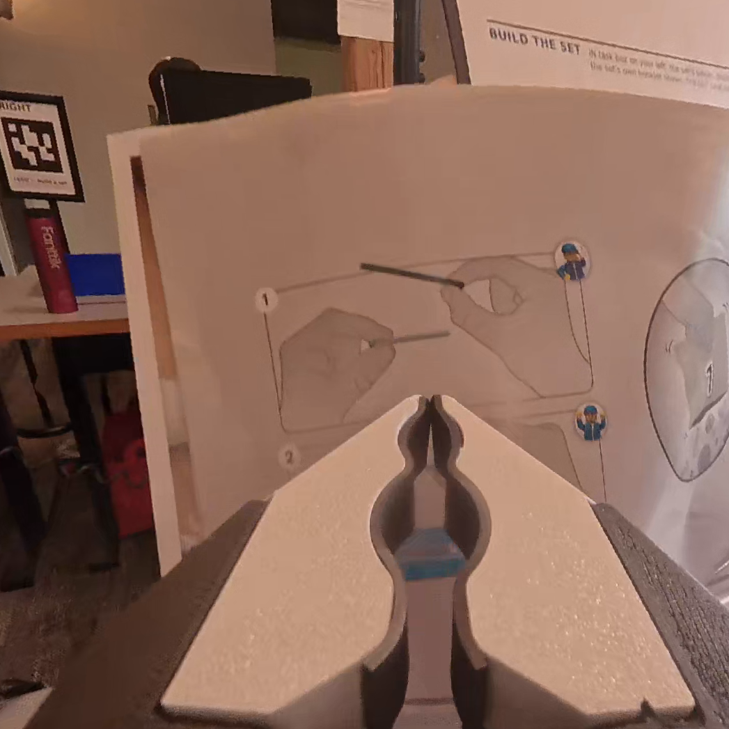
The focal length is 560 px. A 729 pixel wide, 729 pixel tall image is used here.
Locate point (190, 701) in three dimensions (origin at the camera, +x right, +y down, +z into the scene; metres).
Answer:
(-0.020, 0.040, 0.063)

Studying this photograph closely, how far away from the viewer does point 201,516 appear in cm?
19.4

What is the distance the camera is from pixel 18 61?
585.4cm

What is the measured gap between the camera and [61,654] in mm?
1322

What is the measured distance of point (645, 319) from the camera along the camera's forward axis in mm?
198

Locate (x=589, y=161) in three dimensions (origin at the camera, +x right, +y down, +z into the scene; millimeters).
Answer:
(77, -65, 191)

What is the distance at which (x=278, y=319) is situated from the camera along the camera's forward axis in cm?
18.9

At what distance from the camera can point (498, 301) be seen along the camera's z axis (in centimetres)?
18.2

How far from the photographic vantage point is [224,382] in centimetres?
19.3

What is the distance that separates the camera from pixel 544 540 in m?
0.082

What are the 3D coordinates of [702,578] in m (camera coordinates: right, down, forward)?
(0.143, 0.090, 0.208)

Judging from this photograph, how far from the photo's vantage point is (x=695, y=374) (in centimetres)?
20.9
